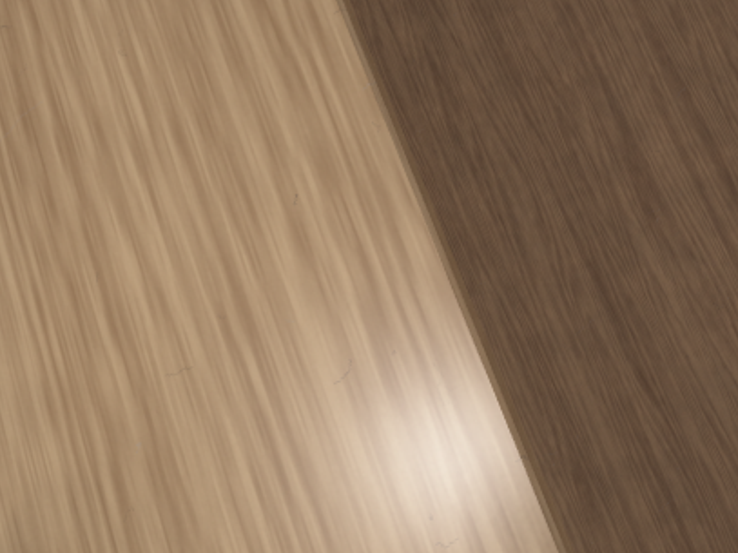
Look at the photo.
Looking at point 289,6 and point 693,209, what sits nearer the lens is point 289,6.
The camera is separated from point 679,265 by 1143 mm.
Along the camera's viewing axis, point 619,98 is 1207 mm out.
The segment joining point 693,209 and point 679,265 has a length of 85 mm.
